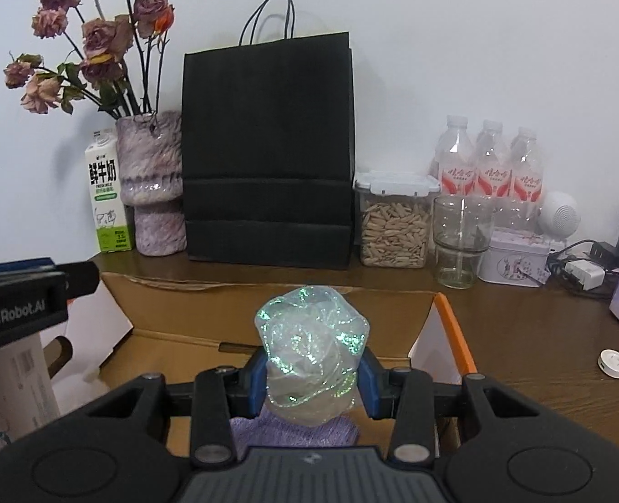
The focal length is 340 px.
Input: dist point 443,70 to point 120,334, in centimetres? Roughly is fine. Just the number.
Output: 58
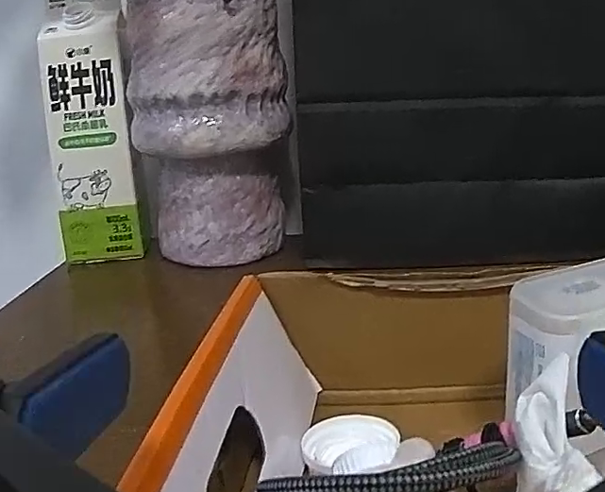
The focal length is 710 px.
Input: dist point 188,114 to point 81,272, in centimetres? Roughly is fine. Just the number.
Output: 17
